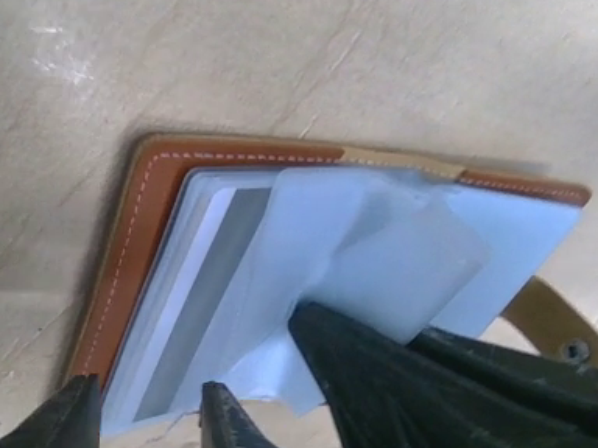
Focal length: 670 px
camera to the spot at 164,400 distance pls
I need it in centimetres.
roughly 19.2 centimetres
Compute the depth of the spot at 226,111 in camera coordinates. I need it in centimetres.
roughly 15.0 centimetres
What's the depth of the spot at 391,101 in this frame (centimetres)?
roughly 17.7 centimetres
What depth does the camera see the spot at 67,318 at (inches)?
roughly 6.4 inches
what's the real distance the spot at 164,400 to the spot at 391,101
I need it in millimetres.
roughly 104 millimetres
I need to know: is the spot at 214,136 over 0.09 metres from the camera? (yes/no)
yes
